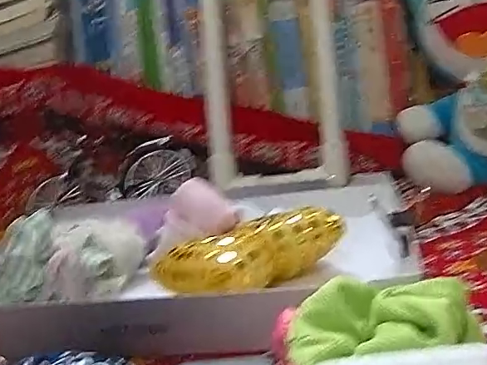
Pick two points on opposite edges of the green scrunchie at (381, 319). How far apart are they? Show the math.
Physical span ≈ 7.1 cm
Edges: (286, 339), (468, 295)
Span in the image = √((468 − 286)² + (339 − 295)²) = 187 px
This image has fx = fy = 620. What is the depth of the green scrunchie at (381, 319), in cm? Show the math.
Depth = focal length × physical span ÷ span in the image = 620 × 7.1 ÷ 187 = 23.5 cm
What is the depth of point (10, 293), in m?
0.326
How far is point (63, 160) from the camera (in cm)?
60.9
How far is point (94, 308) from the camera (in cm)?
30.6
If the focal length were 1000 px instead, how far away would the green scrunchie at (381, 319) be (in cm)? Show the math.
Depth = focal length × physical span ÷ span in the image = 1000 × 7.1 ÷ 187 = 38.0 cm
